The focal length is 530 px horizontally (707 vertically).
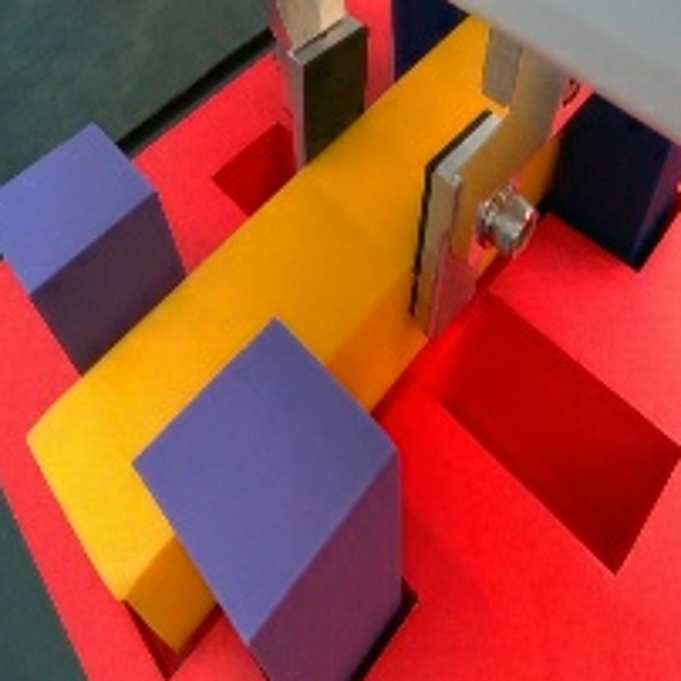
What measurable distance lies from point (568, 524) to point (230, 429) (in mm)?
135

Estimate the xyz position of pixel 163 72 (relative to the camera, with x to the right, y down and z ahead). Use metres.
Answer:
(-0.103, -0.117, 0.309)

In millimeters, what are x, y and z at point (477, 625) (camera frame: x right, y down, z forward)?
(31, 48, 118)

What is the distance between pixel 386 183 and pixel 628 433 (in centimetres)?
8.5

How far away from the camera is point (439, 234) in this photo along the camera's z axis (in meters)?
0.112

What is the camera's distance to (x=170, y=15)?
31.1 cm

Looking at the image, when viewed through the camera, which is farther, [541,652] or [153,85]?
[153,85]

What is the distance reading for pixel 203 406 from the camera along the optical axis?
85mm

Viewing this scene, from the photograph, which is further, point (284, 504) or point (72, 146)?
point (72, 146)

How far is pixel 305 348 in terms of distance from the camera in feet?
0.289

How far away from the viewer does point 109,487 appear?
0.103 meters

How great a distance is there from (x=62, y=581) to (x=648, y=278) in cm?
17.5

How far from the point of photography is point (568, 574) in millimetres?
121

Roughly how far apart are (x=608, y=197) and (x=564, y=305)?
27mm

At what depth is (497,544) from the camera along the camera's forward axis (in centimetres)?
12.6

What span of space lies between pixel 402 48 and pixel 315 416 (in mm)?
144

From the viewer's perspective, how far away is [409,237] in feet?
0.418

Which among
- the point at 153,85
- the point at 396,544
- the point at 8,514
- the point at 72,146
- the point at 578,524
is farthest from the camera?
the point at 153,85

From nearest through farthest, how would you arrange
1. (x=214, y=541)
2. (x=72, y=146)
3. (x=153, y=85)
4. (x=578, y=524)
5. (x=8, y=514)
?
1. (x=214, y=541)
2. (x=72, y=146)
3. (x=578, y=524)
4. (x=8, y=514)
5. (x=153, y=85)

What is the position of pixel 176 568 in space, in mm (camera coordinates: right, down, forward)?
(-32, 34, 103)

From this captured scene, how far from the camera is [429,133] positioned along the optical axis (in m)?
0.142

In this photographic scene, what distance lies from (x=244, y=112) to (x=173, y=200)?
1.71 inches
